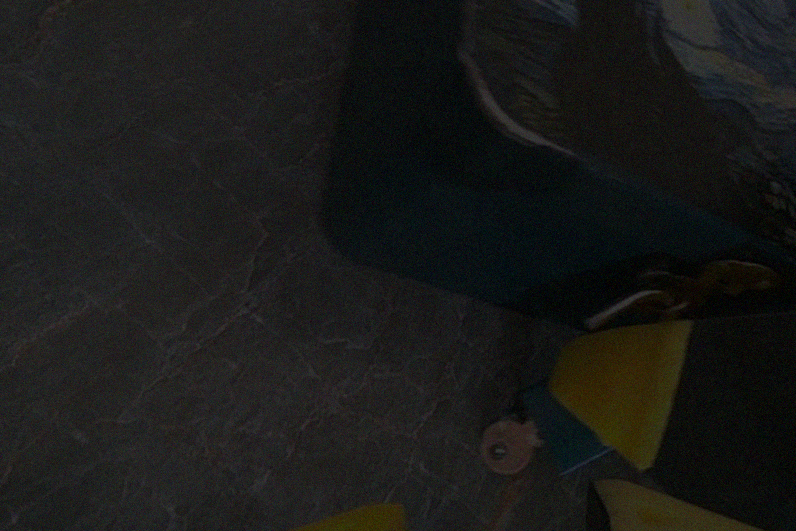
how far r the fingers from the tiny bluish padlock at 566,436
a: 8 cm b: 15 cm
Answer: a
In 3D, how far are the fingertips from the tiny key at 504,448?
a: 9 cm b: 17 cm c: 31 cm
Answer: a
